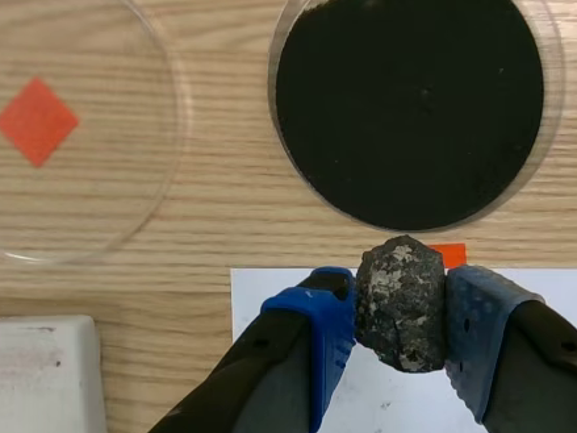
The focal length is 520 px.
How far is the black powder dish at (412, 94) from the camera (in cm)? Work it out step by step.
Real size ≈ 8.5 cm
Opposite edges: (273, 111), (543, 88)
Size in the image = √((543 - 273)² + (111 - 88)²) = 271 px
Depth = focal length · real size / size in the image = 520 · 8.5 / 271 = 16.3 cm
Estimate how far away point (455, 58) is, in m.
0.161
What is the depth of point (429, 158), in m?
0.164
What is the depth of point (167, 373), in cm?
17.2
